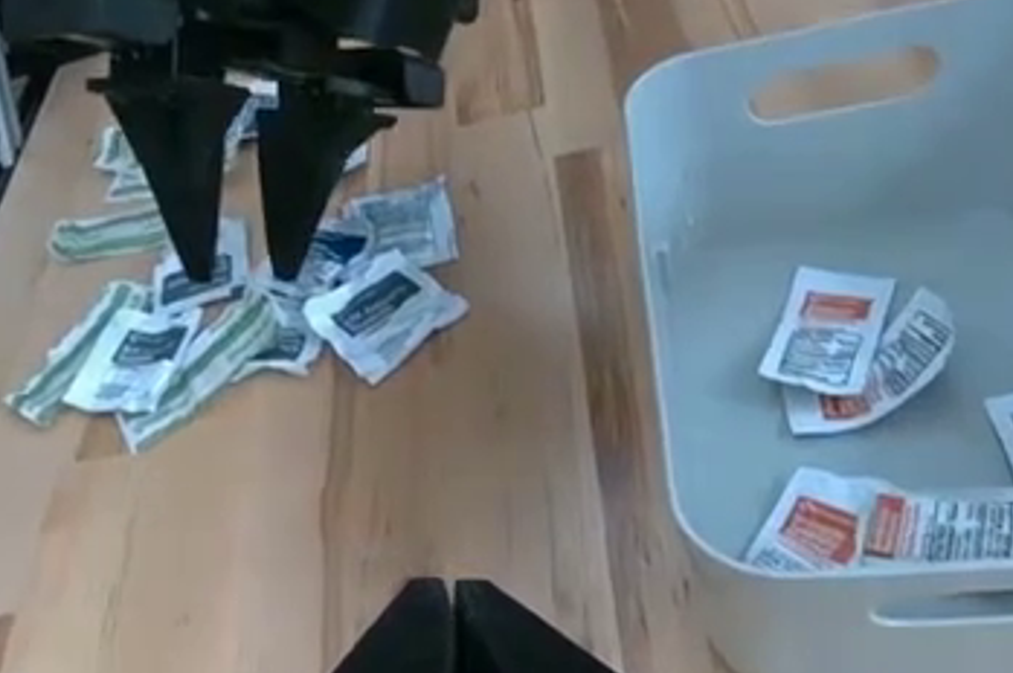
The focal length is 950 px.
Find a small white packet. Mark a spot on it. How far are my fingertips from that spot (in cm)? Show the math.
Where the fingertips would meet: pixel (463, 610), depth ≈ 10.9 cm
Small white packet: pixel (918, 337), depth ≈ 30.1 cm
Forward = object depth - fingertip depth = 30.1 - 10.9 = 19.2 cm
Right of the fingertips ≈ 16.5 cm
Down from the fingertips ≈ -5.4 cm
Total distance = sqrt(forward^2 + right^2 + down^2) = sqrt(19.2^2 + 16.5^2 + (-5.4)^2) = 25.9 cm
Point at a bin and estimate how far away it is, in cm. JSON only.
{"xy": [976, 190], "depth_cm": 32.4}
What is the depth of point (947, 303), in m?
0.31
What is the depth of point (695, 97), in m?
0.31
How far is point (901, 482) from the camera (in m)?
0.28
